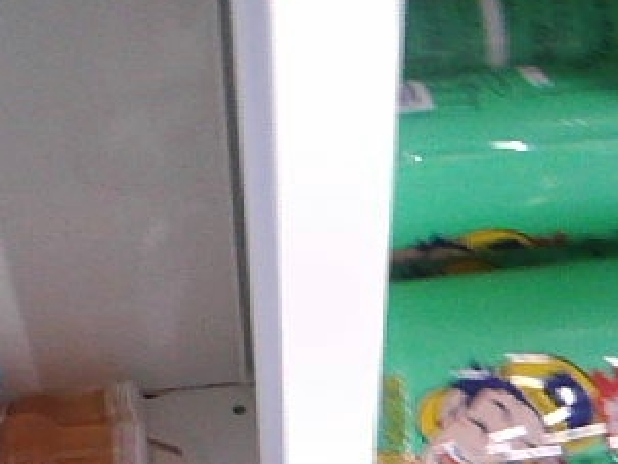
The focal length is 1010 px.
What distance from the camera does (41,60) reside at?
612 millimetres

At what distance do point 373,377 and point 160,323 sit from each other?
0.510m

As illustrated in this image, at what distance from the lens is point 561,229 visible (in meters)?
0.345

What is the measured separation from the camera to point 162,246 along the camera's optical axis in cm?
70.5

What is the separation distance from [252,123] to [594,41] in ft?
0.697

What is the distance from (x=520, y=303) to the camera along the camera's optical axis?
328 millimetres

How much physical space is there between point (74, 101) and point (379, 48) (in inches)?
18.01

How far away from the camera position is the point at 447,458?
0.320 meters

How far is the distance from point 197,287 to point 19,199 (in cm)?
14.3

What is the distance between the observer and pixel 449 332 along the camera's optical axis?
32.1 centimetres

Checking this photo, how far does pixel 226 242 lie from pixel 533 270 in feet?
1.307

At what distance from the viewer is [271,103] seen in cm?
20.8

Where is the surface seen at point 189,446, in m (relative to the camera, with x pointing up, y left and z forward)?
(-0.160, 0.089, 0.739)

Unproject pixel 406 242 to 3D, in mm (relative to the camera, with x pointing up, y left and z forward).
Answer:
(-4, -32, 336)

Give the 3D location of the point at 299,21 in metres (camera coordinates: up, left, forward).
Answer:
(0.041, 0.002, 0.198)

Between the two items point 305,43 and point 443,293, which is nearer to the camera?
point 305,43

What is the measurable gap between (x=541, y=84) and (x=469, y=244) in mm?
60

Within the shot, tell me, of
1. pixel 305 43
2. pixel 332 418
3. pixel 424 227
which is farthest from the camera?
pixel 424 227

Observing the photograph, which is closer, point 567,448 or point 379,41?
point 379,41

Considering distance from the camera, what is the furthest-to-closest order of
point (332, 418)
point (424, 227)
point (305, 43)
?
point (424, 227)
point (332, 418)
point (305, 43)

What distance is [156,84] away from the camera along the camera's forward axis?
24.79 inches

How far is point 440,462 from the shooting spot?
321 millimetres

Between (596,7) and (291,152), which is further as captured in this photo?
(596,7)
